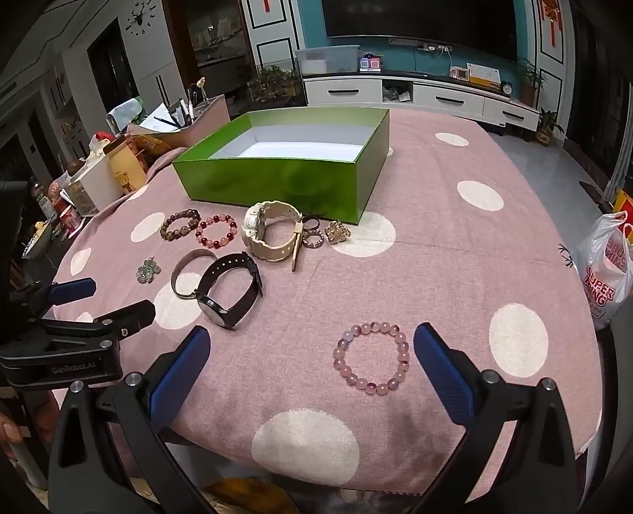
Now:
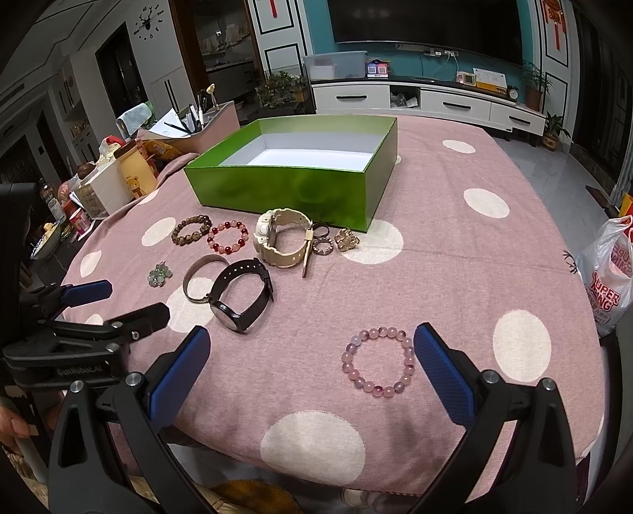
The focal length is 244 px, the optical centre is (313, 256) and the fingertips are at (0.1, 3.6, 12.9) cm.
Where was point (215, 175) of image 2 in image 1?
[203, 169]
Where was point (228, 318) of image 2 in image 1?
[216, 314]
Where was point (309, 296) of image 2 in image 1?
[299, 290]
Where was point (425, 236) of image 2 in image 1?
[418, 228]
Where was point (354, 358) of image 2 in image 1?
[346, 354]
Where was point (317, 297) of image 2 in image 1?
[307, 291]
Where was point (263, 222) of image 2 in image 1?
[251, 214]
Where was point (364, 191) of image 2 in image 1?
[355, 182]
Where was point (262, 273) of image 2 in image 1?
[251, 267]
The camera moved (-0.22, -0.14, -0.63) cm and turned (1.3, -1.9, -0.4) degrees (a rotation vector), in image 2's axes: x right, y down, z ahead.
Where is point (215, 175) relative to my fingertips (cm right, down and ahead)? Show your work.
In image 1: (203, 169)
Lens distortion: too large to triangulate
Depth by eye ≈ 29.6 cm
Right of the camera ≈ -13.2 cm
Down from the camera ≈ -10.9 cm
Offset = (right, down, depth) − fingertips = (-13.2, -10.9, 29.6) − (0.1, 3.6, 12.9) = (-13.3, -14.5, 16.7) cm
Between the fingers? no
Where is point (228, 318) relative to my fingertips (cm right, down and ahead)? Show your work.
In image 1: (216, 314)
Lens distortion: small
With the camera's turn undone = (216, 314) rotated by (-1.3, 1.9, 0.4) degrees = (224, 318)
Parallax in x = 224 − 228 = -4 px, too small to triangulate
Depth by eye ≈ 18.6 cm
Right of the camera ≈ -6.9 cm
Down from the camera ≈ 5.0 cm
Offset = (right, down, depth) − fingertips = (-6.9, 5.0, 18.6) − (0.1, 3.6, 12.9) = (-7.0, 1.4, 5.7) cm
Between the fingers? no
